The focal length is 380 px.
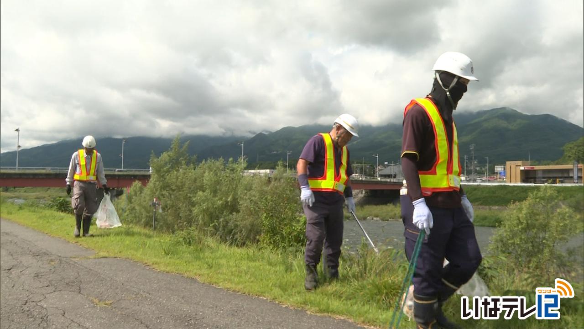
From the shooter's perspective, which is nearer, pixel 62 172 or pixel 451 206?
pixel 451 206

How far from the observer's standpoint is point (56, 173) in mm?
44625

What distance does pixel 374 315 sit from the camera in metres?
3.39

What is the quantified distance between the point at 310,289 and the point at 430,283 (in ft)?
5.39

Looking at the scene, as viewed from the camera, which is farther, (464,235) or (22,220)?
(22,220)

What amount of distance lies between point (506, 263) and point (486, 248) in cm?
504

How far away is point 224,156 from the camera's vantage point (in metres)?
13.3

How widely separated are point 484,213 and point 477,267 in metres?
34.7

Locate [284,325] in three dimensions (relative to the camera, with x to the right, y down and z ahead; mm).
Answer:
(-63, 1352, 3207)

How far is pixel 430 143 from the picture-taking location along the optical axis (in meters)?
2.91

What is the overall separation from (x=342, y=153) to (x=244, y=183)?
21.1 ft

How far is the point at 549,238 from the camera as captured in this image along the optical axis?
30.6 ft

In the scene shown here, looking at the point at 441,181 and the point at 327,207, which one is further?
the point at 327,207

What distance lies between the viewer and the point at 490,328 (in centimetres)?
323

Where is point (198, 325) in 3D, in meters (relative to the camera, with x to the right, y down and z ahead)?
(-0.79, 1.35, 3.21)

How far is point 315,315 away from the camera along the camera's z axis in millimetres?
3445

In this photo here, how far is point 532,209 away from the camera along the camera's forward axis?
9.50 metres

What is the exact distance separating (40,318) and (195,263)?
2085 mm

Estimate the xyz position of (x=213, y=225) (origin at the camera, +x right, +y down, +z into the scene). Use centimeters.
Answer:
(-220, 169, 1063)

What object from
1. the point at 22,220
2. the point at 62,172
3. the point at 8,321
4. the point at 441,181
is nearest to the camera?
the point at 441,181

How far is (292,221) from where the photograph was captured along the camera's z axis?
8219mm

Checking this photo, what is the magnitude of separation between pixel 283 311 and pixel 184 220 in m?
9.80

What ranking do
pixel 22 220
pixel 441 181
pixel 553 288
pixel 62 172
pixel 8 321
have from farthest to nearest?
pixel 62 172 → pixel 22 220 → pixel 553 288 → pixel 8 321 → pixel 441 181
